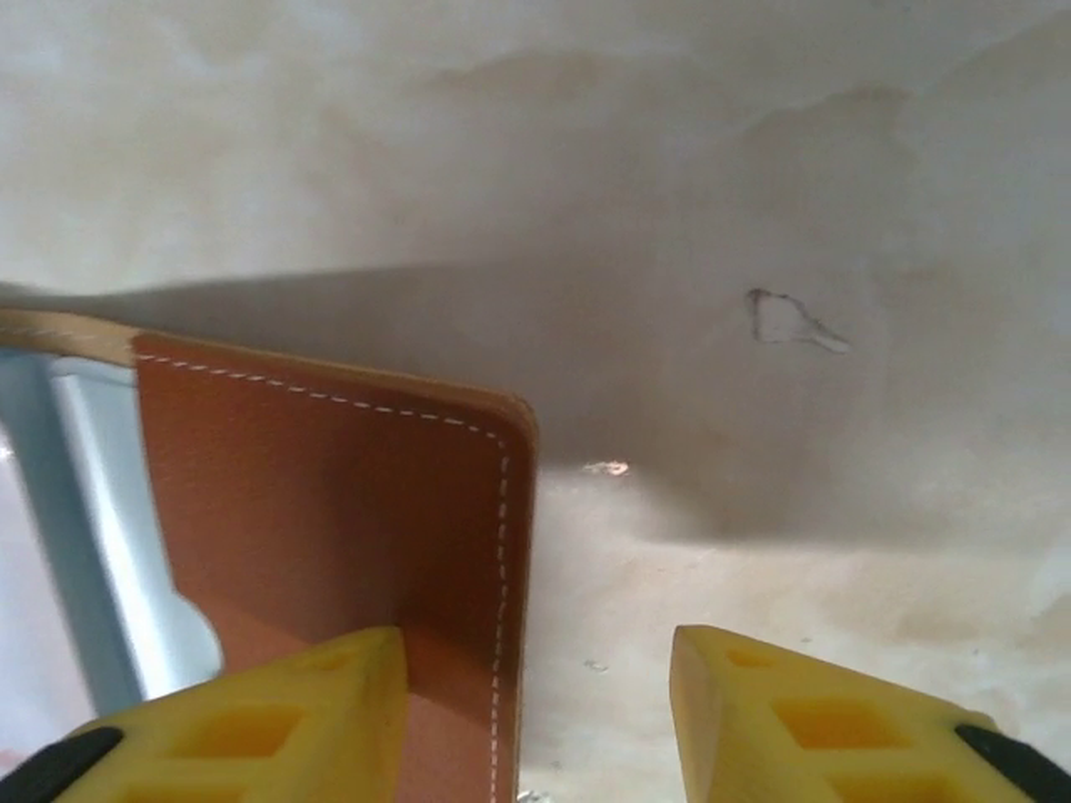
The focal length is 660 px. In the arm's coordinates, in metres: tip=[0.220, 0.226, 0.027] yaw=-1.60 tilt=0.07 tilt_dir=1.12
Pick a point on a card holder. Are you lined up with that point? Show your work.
Card holder: pixel (332, 501)
Going straight down, the gripper lands at: (547, 568)
Error right in the image ≈ -0.028 m
Error up in the image ≈ 0.023 m
Image right, in the arm's axes = (cos(yaw), sin(yaw)) = (cos(-1.60), sin(-1.60)) = (-0.029, -1.000)
Image up, in the arm's axes = (-sin(yaw), cos(yaw)) = (1.000, -0.029)
Move = error right × image right + error up × image up = -0.028 × (-0.029, -1.000) + 0.023 × (1.000, -0.029) = (0.024, 0.027) m
Target = tip + move = (0.220, 0.226) + (0.024, 0.027) = (0.244, 0.253) m
Length of the move = √(0.024² + 0.027²) = 0.036 m
Lined up (within 0.02 m)? 0.036 ≥ 0.02, so no
